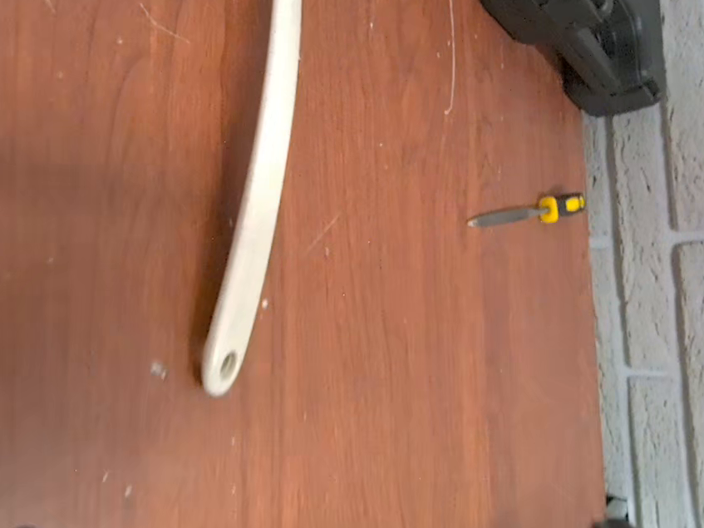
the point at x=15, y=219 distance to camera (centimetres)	12.8
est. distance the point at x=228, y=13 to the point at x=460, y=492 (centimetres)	24.0
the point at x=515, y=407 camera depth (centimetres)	35.4
